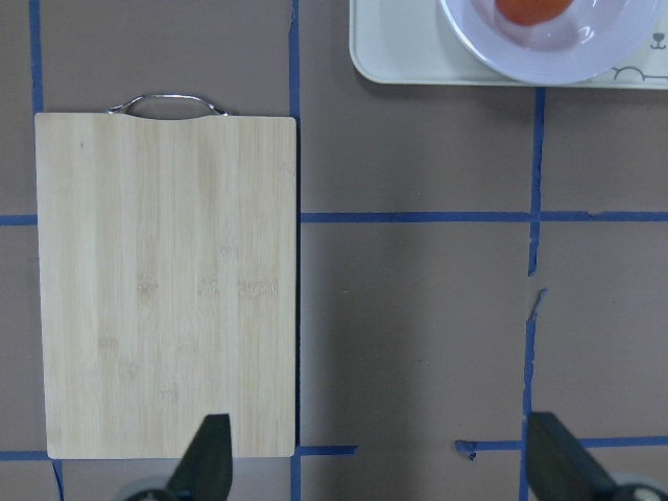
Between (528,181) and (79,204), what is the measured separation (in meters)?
0.43

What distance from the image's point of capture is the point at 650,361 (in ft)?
1.64

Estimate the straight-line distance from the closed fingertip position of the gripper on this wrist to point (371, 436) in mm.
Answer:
360

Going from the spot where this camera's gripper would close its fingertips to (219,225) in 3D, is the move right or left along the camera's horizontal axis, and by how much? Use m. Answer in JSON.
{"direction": "left", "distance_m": 0.123}

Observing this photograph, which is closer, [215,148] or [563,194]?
[215,148]

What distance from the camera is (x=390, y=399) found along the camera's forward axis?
0.49 meters

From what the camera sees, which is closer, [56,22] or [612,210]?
[56,22]

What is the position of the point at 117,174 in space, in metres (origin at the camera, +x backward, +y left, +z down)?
(-0.441, 0.202, -0.068)

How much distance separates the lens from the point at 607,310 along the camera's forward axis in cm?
49.1

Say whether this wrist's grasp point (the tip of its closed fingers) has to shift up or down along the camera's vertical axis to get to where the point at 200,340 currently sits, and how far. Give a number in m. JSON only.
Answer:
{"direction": "down", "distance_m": 0.028}

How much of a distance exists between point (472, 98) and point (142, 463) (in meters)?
0.49

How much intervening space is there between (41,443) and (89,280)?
177 millimetres

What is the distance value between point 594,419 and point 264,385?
0.34m

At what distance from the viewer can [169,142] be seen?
441 millimetres

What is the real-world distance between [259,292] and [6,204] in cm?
25.2

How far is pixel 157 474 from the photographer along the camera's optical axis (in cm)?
48.6

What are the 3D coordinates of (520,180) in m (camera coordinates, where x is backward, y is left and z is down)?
(-0.474, -0.178, -0.068)

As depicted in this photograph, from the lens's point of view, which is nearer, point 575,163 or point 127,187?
point 127,187

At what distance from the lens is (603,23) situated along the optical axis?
1.531 feet

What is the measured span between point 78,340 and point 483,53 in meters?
0.46

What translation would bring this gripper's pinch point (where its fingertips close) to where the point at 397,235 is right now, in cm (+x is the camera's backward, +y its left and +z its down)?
(-31.5, -4.6, -7.3)

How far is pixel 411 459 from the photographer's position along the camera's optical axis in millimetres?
498

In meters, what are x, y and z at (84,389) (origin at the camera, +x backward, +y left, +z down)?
(-0.457, 0.241, 0.133)

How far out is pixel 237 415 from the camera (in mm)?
469

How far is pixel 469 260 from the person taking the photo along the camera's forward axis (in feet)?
1.57
